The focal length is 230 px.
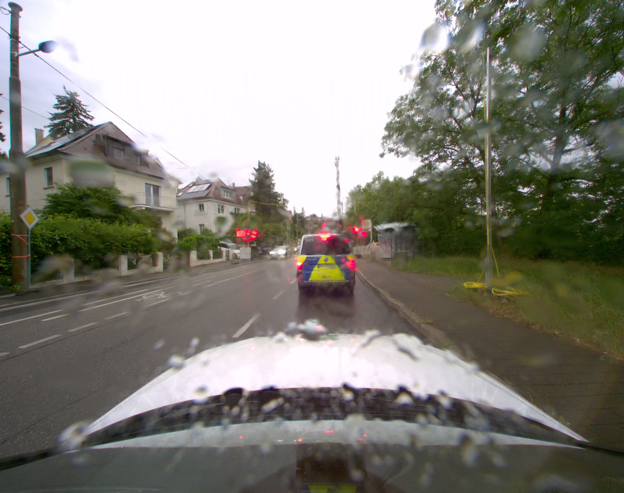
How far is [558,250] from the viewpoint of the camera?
1051cm

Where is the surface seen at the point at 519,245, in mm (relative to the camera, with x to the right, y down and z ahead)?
(9609, 34, 11025)

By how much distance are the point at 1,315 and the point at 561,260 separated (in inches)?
756

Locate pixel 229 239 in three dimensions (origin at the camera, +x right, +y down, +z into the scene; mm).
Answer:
(-10912, -671, 29351)

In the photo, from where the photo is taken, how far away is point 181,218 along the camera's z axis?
119 ft

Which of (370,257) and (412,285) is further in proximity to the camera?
(370,257)

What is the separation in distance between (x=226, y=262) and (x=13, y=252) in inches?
547

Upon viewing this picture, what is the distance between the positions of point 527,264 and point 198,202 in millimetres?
37343

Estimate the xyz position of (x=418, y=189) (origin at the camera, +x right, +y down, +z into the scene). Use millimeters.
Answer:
(6600, -3552, 15113)

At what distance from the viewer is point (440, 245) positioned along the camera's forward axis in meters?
18.3

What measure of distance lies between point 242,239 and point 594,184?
3299 cm

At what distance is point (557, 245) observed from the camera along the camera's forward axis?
10.9 m

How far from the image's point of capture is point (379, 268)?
13.9 m

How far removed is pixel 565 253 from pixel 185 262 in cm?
2199

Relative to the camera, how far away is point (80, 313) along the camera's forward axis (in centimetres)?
542

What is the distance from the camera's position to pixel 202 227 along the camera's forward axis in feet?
115

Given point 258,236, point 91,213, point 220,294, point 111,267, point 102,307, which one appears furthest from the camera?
point 258,236

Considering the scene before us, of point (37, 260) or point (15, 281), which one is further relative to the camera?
point (37, 260)

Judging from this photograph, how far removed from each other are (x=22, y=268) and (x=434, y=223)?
2275 centimetres

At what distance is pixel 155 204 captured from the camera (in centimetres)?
2154

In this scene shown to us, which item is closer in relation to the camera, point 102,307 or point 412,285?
point 102,307

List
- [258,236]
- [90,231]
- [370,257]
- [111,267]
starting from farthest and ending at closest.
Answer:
[258,236] → [370,257] → [111,267] → [90,231]

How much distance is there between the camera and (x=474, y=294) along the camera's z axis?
519cm
